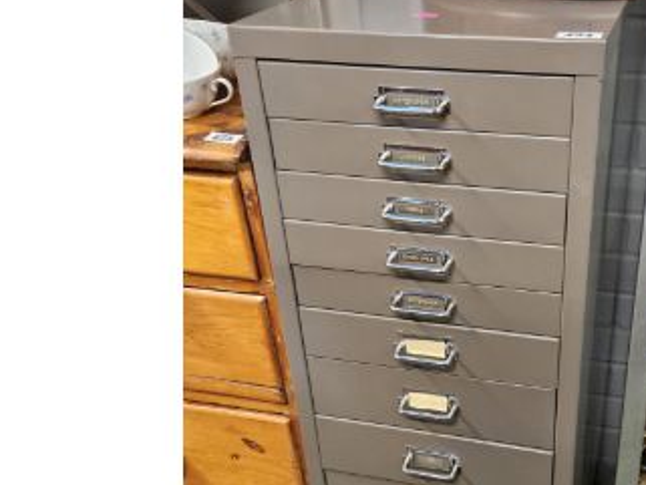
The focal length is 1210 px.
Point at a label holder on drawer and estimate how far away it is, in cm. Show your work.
Location: (411, 103)
Edges: (373, 99), (449, 105)
Apparent size = √((449 - 373)² + (105 - 99)²) = 76 px
Physical size ≈ 8.5 cm
Distance = focal length · physical size / apparent size = 1210 · 8.5 / 76 = 135.3 cm
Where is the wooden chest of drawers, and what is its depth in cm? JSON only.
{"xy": [240, 403], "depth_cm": 170.9}
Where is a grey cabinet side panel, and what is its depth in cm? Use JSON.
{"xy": [576, 341], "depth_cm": 144.1}
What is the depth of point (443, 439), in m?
1.575
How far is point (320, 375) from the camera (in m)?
1.578
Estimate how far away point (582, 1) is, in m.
1.419
